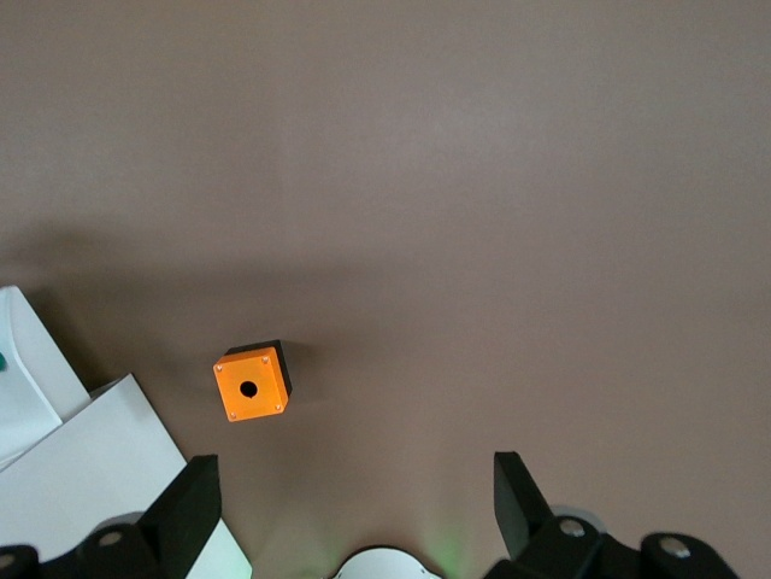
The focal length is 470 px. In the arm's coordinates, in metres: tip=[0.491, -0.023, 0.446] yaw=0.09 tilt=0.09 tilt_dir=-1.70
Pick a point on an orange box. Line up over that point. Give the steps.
Orange box: pixel (253, 376)
Where the gripper would land: (383, 266)
Error right in the picture ≈ -0.160 m
Error up in the picture ≈ -0.126 m
Picture right, in the arm's axes = (cos(yaw), sin(yaw)) = (cos(0.09), sin(0.09)) = (0.996, 0.090)
Picture up, in the arm's axes = (-sin(yaw), cos(yaw)) = (-0.090, 0.996)
Move = error right × picture right + error up × picture up = -0.160 × (0.996, 0.090) + (-0.126) × (-0.090, 0.996) = (-0.148, -0.140) m
New position = tip + move = (0.491, -0.023) + (-0.148, -0.140) = (0.343, -0.163) m
Distance to move = √((-0.148)² + (-0.140)²) = 0.204 m
Lined up to begin with (within 0.02 m)? 0.204 ≥ 0.02, so no
